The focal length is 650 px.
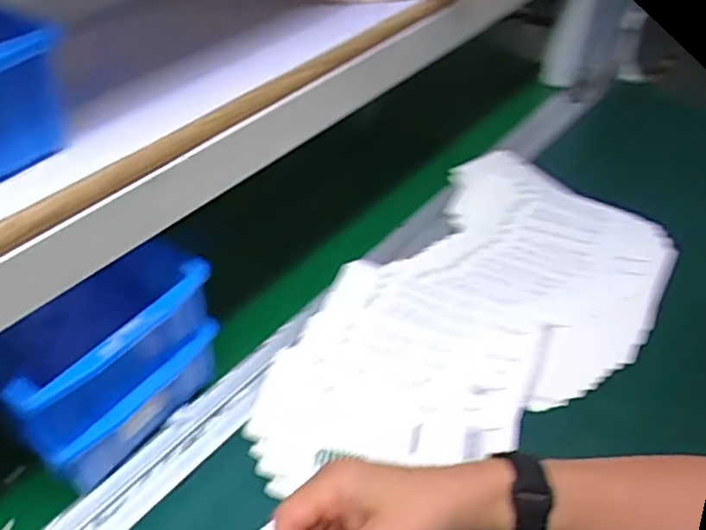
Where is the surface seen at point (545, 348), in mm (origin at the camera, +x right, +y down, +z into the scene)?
(153, 66, 519)

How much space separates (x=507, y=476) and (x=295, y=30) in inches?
13.20

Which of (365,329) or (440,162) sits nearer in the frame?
(365,329)

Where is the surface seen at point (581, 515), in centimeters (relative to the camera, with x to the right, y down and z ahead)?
(13.5, 14.8, 38.4)

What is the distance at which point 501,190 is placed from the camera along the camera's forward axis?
0.66m

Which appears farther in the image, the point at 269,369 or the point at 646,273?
the point at 646,273

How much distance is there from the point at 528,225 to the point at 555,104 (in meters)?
0.27

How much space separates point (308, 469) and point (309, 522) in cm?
7.5

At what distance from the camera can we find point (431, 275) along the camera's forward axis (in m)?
0.57

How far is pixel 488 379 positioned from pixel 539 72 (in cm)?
49.0

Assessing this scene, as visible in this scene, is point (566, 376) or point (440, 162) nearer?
point (566, 376)

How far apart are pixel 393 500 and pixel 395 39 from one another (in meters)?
0.32

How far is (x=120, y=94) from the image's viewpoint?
22.56 inches

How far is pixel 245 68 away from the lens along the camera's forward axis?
1.709ft

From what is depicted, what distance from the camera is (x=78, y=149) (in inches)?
24.75

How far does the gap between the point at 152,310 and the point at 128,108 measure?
0.27 m

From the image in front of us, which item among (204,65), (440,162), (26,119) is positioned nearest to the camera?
(26,119)

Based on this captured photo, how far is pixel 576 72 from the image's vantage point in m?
0.84

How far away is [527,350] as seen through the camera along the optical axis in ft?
1.70

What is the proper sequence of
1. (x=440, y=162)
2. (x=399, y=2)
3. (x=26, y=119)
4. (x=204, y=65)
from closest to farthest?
(x=26, y=119)
(x=399, y=2)
(x=204, y=65)
(x=440, y=162)

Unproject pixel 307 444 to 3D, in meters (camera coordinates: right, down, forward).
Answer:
(-0.032, 0.128, 0.465)

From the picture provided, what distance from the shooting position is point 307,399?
0.48m

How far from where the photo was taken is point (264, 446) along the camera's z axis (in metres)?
0.46
